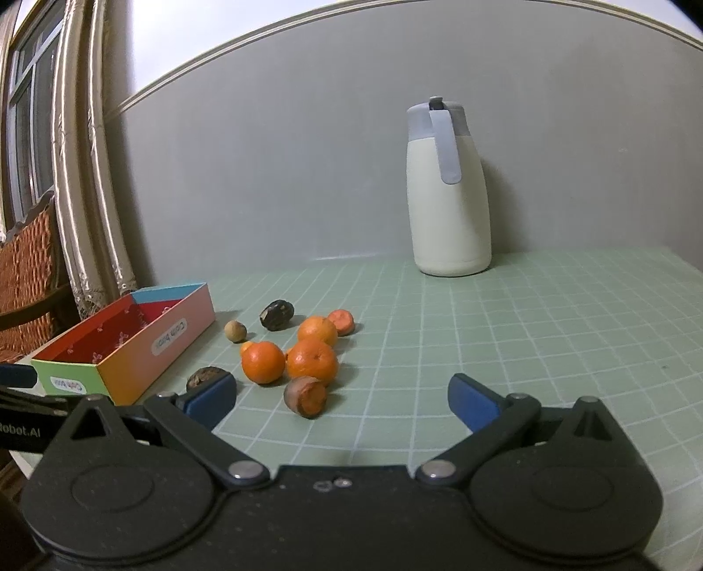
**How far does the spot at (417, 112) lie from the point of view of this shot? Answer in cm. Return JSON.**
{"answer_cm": 41.7}

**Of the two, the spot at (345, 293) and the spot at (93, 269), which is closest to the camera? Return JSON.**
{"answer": "spot at (345, 293)"}

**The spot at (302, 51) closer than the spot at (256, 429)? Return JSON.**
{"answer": false}

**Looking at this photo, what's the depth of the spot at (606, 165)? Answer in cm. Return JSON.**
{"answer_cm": 43.7}

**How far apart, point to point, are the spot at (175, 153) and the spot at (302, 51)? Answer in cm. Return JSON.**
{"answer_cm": 39.4}

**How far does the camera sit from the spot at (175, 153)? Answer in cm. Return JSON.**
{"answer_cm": 67.7}

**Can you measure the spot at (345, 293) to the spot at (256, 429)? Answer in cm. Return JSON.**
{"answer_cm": 29.2}

